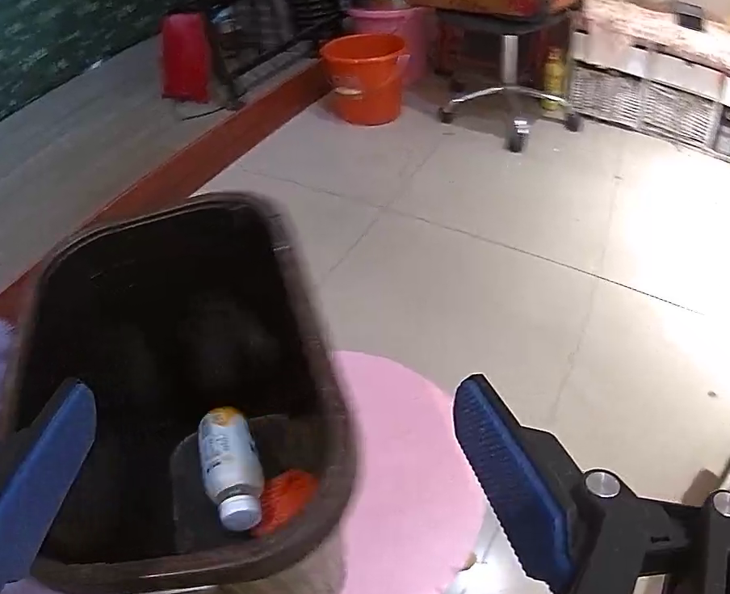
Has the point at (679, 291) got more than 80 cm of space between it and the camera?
yes
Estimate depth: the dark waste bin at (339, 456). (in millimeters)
About 230 mm.
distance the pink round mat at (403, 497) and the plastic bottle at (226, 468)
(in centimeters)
Close to 18 cm.
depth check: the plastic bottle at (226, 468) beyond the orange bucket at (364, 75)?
no
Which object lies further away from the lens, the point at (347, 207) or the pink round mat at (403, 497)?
Looks like the point at (347, 207).
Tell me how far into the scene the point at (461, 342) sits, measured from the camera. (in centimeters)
The camera is 101 cm from the point at (461, 342).
